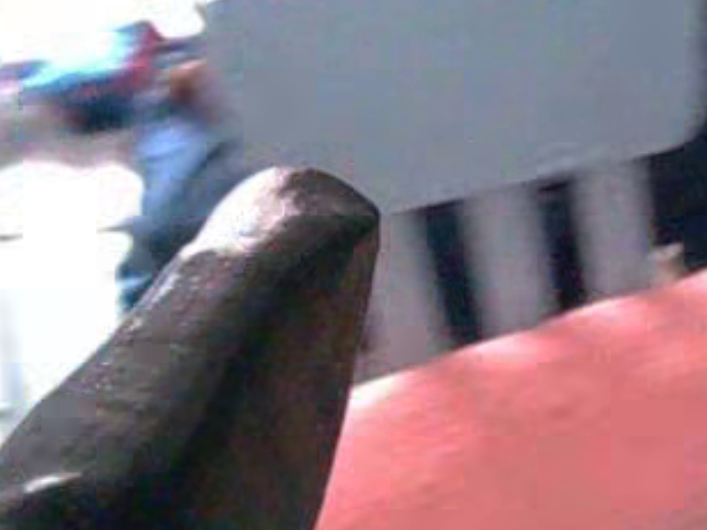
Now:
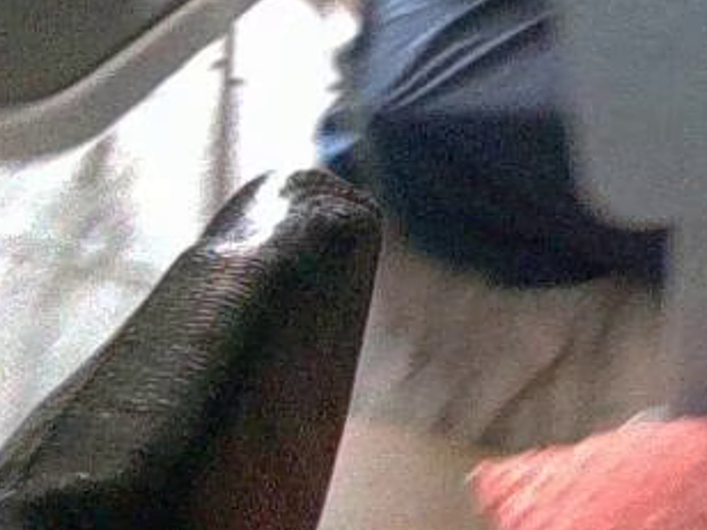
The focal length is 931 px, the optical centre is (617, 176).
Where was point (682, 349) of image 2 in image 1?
[388, 322]
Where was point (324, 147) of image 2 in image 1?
[123, 286]
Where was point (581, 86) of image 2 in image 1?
[250, 134]
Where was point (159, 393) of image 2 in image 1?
on the gripper
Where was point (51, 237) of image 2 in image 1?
out of view
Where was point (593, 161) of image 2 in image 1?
hidden
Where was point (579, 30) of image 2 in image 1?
[238, 94]
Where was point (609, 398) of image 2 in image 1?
hidden
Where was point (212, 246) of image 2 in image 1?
on the gripper
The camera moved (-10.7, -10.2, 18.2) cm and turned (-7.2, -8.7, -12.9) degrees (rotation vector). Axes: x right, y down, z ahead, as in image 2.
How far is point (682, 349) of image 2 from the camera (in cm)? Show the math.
In image 1: (388, 322)
Lens distortion: small
Corrected for the turn = (388, 322) rotated by (7.2, 8.7, 12.9) degrees = (521, 165)
Parallax in y = 165 − 349 = -184 px
Pixels from centre = 165 − 176 = -11 px
Depth = (focal length × move down − pixels from centre × move ahead) ÷ parallax = (931 × (-10.2) − (-11) × 18.2) ÷ (-184) = (-9496.2 − (-200.2)) ÷ (-184) = -9296 ÷ (-184) = 50.5 cm
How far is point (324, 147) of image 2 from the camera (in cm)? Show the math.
In image 1: (123, 286)
Lens distortion: small
Corrected for the turn = (123, 286) rotated by (7.2, 8.7, 12.9) degrees = (293, 76)
Parallax in y = 76 − 147 = -71 px
Pixels from centre = 76 − 176 = -100 px
Depth = (focal length × move down − pixels from centre × move ahead) ÷ parallax = (931 × (-10.2) − (-100) × 18.2) ÷ (-71) = (-9496.2 − (-1820)) ÷ (-71) = -7676.2 ÷ (-71) = 108.1 cm
